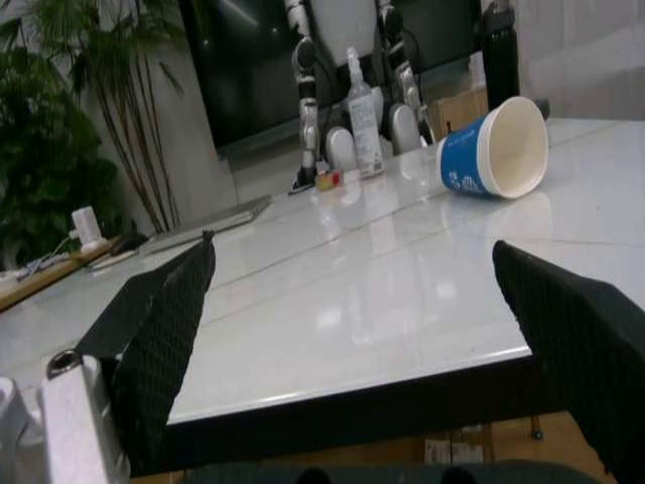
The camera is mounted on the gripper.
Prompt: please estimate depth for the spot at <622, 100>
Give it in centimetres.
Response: 121.6 centimetres

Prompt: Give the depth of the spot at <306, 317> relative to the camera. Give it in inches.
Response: 11.9 inches

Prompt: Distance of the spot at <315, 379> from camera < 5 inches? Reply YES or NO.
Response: NO

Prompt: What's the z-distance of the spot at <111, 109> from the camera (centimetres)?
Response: 240.4 centimetres

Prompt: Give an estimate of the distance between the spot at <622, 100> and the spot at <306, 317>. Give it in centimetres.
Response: 153.3 centimetres

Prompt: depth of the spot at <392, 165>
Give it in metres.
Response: 0.815 metres

